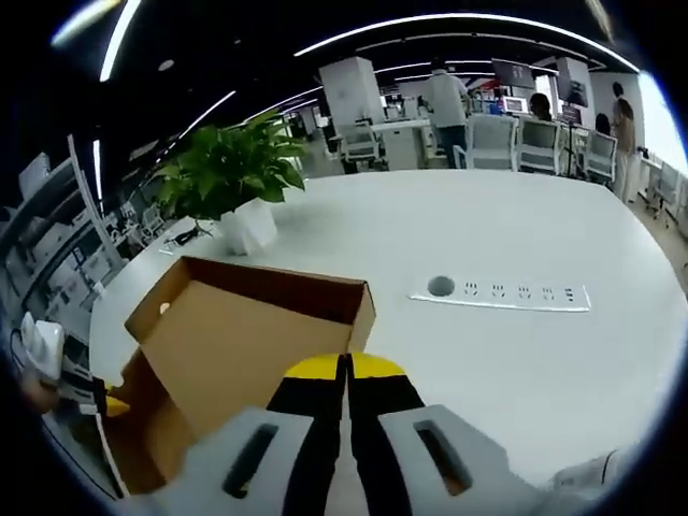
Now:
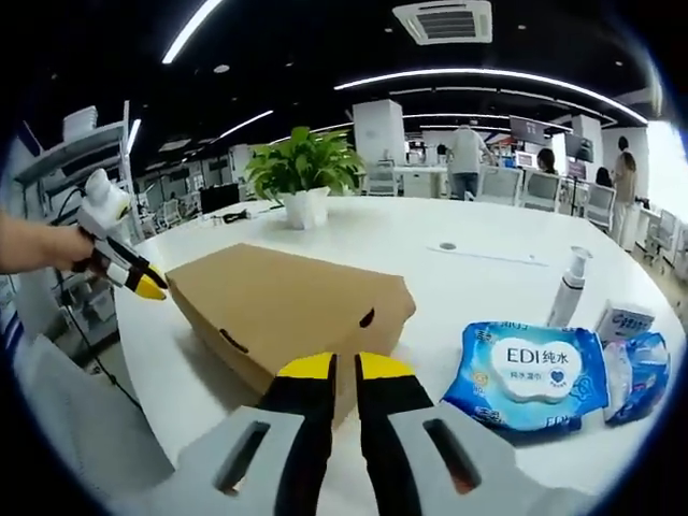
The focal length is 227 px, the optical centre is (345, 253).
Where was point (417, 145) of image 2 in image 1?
[394, 98]
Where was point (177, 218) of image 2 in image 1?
[160, 223]
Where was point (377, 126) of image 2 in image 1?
[349, 85]
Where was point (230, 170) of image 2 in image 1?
hidden
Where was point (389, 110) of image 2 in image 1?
[358, 67]
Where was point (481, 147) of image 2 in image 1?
[462, 95]
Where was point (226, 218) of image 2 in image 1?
[179, 239]
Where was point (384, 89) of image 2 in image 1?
[349, 47]
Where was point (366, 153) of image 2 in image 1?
[340, 115]
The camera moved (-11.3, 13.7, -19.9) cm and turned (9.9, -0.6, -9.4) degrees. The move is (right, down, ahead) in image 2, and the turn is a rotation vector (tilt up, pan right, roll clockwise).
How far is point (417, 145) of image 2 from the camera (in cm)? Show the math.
Same point in image 1: (394, 98)
Lens distortion: too large to triangulate
Estimated depth ≈ 543.8 cm
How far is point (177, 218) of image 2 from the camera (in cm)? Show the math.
Same point in image 1: (160, 223)
Lens distortion: too large to triangulate
Estimated depth ≈ 428.2 cm
